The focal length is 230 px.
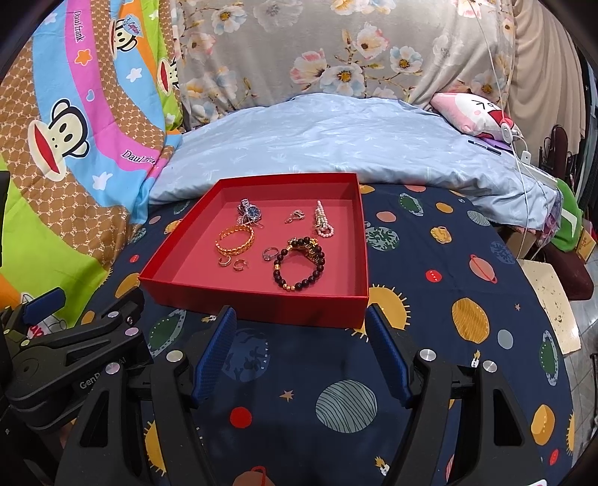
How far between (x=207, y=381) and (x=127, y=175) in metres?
0.568

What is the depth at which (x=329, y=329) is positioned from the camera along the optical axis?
0.678 ft

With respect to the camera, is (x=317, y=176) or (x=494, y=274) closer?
(x=494, y=274)

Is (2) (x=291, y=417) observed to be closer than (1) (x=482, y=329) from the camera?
Yes

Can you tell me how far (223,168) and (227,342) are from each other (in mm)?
440

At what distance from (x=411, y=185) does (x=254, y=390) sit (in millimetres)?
424

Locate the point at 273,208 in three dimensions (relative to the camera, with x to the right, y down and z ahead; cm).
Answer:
(-4.4, -7.1, 37.5)

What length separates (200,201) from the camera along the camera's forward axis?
1.090 ft

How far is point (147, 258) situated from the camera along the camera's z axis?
320 millimetres

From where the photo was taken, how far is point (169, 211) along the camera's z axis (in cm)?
43.6

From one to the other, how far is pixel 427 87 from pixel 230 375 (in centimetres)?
129.9

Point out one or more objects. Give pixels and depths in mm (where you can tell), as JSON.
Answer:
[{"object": "watch", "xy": [250, 213], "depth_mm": 349}, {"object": "ring", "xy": [270, 253]}, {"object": "dark bead bracelet", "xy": [301, 267]}, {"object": "small silver charm", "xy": [295, 215], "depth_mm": 353}, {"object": "gold bangle", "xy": [235, 238]}]

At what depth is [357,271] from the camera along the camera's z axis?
0.825 feet

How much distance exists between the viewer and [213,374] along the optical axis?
78 mm

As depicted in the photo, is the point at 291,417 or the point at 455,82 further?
the point at 455,82

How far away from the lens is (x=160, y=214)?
437mm

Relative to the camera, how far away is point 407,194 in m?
0.379

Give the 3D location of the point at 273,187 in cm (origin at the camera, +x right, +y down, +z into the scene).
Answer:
(-4.4, -10.8, 37.7)
